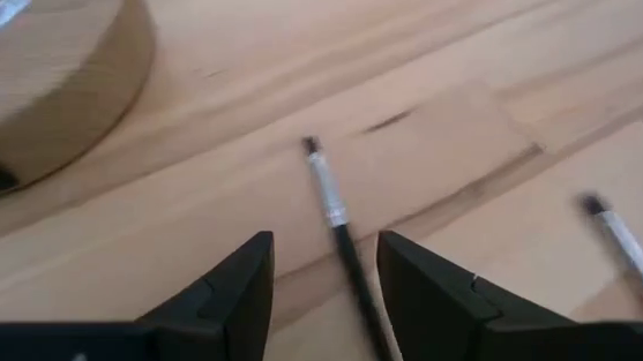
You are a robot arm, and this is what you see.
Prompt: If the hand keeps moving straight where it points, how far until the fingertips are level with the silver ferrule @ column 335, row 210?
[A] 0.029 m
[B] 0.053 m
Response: A

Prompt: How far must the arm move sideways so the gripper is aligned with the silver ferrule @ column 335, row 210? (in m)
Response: Right: 0.005 m

